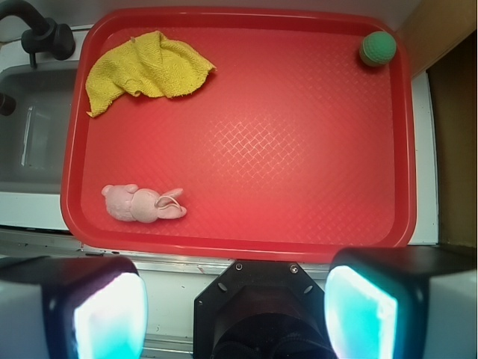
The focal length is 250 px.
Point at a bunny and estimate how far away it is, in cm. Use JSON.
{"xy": [142, 203], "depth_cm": 26.3}
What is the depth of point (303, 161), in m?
0.29
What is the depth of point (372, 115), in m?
0.29
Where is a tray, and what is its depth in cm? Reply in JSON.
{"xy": [299, 149], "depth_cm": 29.3}
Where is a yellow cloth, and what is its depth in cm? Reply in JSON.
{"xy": [146, 69], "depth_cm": 29.1}
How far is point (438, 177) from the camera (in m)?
0.28
